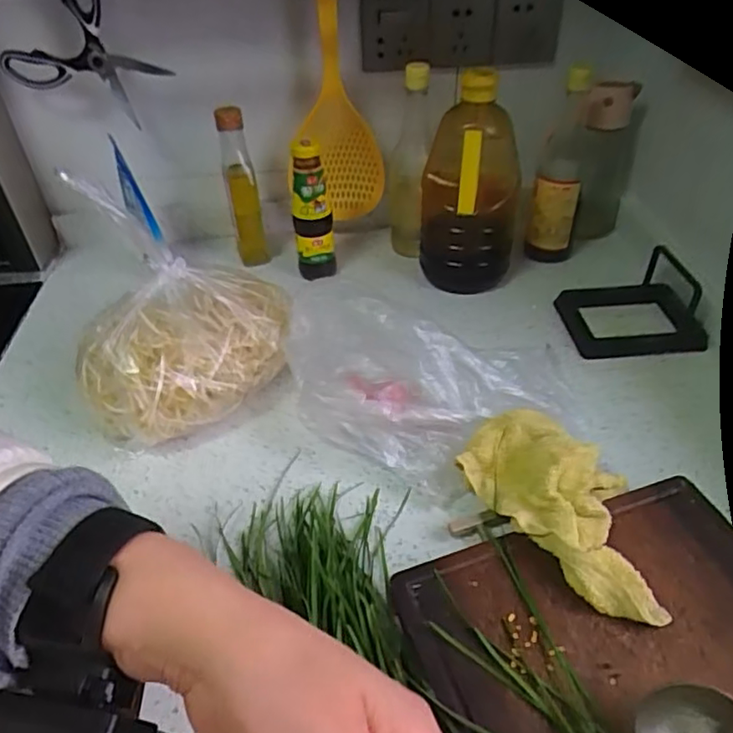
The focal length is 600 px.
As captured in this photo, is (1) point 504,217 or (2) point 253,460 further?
(1) point 504,217

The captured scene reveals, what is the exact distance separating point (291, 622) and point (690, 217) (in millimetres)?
883

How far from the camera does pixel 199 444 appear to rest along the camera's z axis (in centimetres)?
61.6

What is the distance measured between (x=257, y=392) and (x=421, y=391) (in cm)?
19.8

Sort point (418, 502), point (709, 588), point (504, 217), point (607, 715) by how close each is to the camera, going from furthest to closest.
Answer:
point (504, 217)
point (418, 502)
point (709, 588)
point (607, 715)

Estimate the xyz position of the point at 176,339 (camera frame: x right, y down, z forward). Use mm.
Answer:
(-182, -26, 578)

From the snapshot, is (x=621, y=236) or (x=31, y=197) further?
(x=621, y=236)

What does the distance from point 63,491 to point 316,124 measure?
75.4 centimetres

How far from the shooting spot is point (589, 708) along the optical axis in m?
0.400

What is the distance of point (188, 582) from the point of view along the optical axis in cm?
22.6

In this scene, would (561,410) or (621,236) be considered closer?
(561,410)

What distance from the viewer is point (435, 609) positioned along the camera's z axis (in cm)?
45.4

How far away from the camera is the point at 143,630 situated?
0.724 feet

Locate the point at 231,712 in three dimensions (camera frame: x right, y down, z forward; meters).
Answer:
(-0.045, 0.116, 0.202)

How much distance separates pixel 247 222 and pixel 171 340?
0.330 m

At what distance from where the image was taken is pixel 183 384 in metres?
0.568

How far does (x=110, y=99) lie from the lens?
77.2cm

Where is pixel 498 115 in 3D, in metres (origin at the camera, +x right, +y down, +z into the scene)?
(0.162, -0.310, 0.740)

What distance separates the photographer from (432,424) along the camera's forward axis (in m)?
0.571

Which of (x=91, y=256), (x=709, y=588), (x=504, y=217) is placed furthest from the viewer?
(x=91, y=256)

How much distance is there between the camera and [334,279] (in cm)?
62.2

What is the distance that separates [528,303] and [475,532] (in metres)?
0.394

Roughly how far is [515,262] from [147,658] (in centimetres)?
83.4
